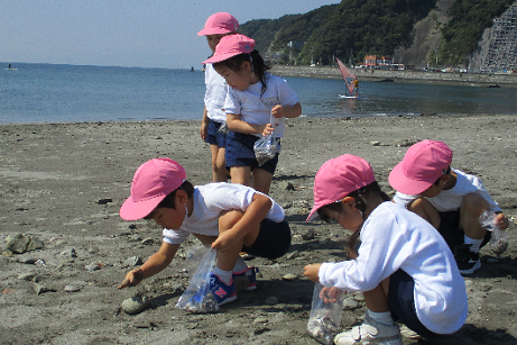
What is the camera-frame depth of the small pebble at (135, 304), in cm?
281.8
